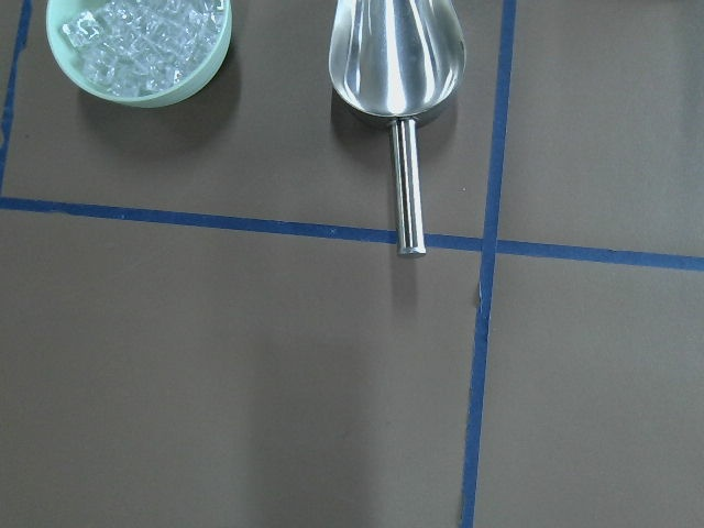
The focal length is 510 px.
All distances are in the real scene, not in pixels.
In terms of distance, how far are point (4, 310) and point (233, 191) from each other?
0.682 ft

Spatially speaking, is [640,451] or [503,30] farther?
[503,30]

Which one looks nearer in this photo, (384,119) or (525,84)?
(384,119)

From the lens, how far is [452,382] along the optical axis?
37.3 centimetres

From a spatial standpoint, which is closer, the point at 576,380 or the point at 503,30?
the point at 576,380

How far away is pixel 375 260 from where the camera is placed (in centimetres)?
38.5

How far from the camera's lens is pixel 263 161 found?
1.308ft

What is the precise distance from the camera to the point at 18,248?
16.13 inches

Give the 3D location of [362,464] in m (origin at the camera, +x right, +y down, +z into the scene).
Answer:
(0.007, 0.148, 0.373)

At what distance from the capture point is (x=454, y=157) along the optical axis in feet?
1.27

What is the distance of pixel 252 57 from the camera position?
40.7 cm

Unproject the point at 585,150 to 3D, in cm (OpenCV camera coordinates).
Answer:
(17.3, -8.4, 37.9)

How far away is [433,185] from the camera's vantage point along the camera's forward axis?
386 millimetres

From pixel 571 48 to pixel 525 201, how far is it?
0.405ft

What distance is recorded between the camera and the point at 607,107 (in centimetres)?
38.0

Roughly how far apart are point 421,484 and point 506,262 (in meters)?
0.17

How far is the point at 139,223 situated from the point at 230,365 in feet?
0.44

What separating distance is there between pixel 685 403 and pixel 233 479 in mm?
331

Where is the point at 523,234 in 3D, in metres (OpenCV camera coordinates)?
(0.126, -0.020, 0.377)

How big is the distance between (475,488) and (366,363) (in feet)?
0.39

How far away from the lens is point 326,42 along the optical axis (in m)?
0.40
